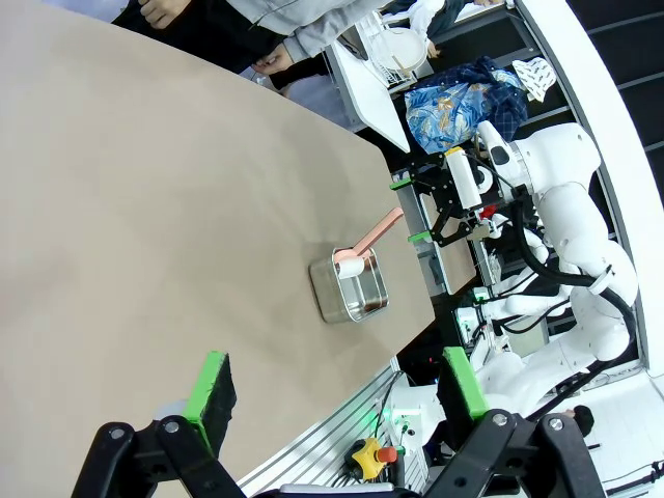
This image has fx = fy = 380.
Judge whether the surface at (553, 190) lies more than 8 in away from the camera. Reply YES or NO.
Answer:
YES
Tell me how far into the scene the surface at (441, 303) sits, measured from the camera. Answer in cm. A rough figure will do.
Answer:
203 cm
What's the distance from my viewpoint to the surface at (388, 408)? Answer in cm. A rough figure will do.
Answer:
100 cm
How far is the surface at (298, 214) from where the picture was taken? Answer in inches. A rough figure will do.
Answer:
26 in
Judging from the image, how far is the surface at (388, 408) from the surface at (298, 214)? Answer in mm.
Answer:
656 mm
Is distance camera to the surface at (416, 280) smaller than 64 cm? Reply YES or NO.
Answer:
NO
